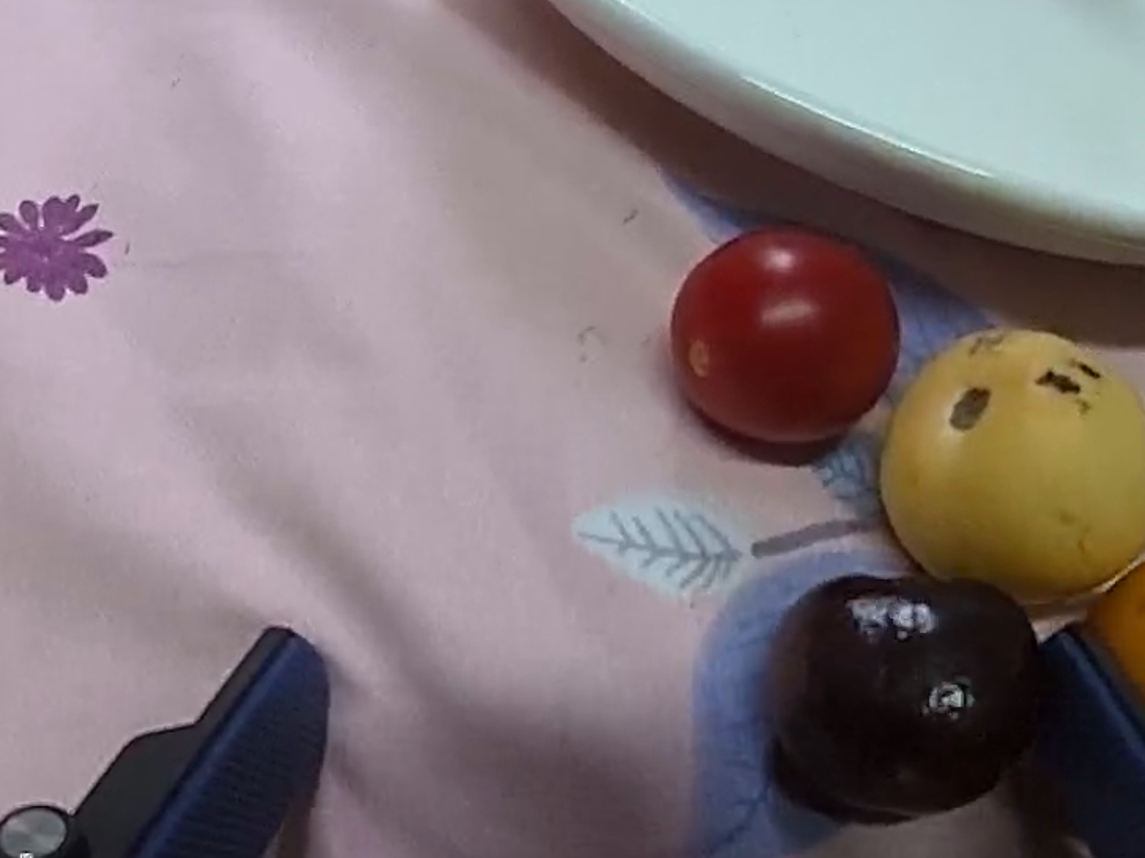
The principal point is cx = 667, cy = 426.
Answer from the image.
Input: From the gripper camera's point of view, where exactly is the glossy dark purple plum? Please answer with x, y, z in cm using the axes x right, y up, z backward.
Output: 2.5, -3.6, -10.0
